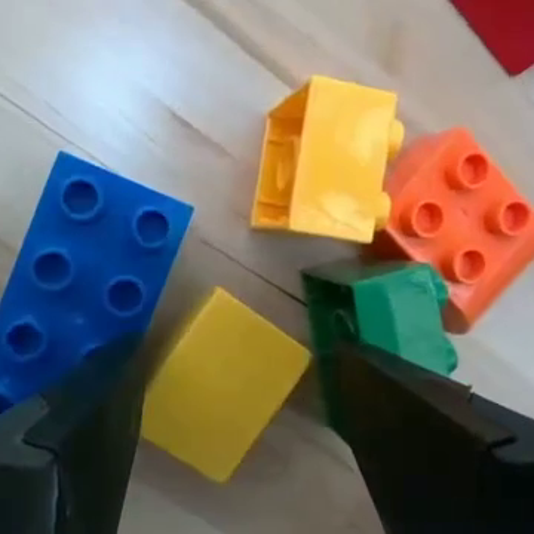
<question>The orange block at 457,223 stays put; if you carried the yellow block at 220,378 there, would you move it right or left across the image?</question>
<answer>right</answer>
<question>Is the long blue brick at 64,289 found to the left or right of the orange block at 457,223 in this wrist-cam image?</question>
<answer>left</answer>
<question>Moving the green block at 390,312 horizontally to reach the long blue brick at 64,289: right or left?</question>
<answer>left</answer>
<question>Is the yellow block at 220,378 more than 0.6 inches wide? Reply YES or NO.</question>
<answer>YES</answer>
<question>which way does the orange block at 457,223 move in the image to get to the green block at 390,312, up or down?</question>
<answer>down</answer>
